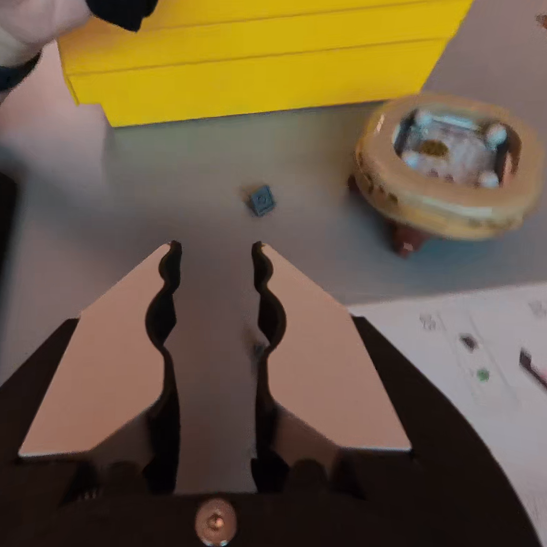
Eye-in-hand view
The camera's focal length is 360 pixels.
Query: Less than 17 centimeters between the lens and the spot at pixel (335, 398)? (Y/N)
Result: Y
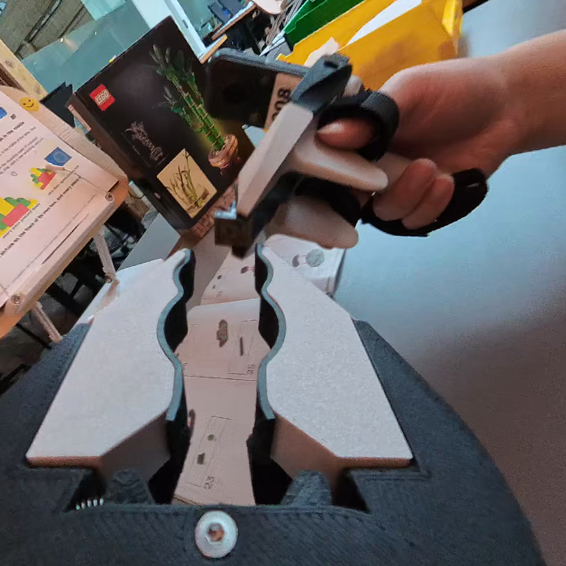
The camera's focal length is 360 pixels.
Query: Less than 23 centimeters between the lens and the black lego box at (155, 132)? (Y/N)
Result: N
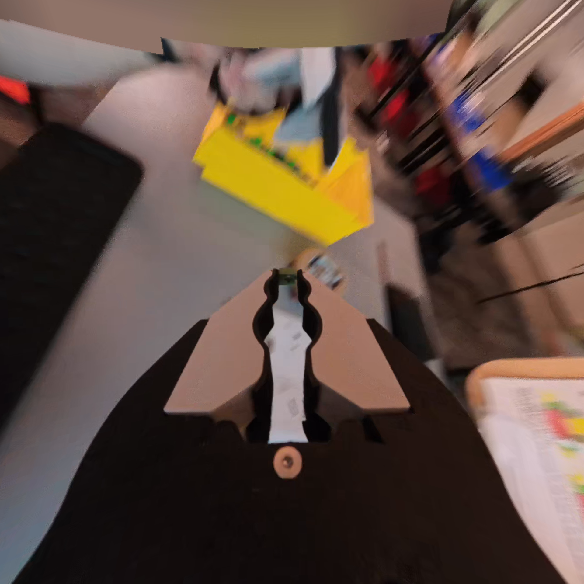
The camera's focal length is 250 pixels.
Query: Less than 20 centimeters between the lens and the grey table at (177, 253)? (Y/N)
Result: N
